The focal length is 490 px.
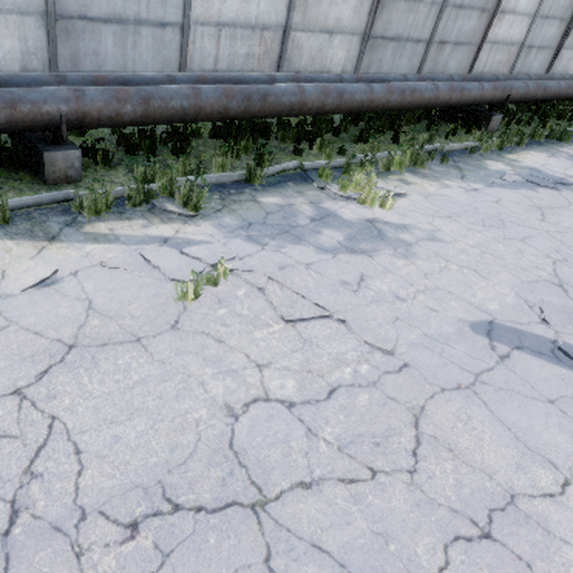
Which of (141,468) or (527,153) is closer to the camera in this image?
(141,468)

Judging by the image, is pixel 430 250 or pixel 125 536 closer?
pixel 125 536

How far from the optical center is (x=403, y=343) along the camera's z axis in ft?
17.5

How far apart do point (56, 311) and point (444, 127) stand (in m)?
13.2

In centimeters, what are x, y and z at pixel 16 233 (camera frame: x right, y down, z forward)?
(-331, -64, 561)

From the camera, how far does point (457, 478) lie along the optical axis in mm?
3937

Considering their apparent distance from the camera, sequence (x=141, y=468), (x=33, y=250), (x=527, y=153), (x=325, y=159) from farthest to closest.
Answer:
(x=527, y=153) > (x=325, y=159) > (x=33, y=250) > (x=141, y=468)

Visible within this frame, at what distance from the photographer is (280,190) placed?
8.50 m

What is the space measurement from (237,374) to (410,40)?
14250 millimetres

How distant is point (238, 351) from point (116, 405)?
1.32m

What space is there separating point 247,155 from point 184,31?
127 inches

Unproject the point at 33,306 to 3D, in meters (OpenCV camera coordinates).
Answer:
(-2.50, 0.20, 4.52)

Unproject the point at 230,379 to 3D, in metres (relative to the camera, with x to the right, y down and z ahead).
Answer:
(-0.51, 0.82, 4.29)

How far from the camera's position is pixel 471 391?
16.1 ft

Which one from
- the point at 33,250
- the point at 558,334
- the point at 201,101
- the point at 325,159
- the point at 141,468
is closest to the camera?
the point at 141,468

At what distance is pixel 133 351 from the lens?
4.30m

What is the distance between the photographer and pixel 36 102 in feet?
20.8

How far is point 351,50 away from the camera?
14.2 metres

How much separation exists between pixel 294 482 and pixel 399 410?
1.33m

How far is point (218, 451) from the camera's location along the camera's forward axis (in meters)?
3.58

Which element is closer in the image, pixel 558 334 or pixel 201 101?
pixel 558 334

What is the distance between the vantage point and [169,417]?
3745 mm

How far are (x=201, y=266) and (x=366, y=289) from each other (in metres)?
2.00
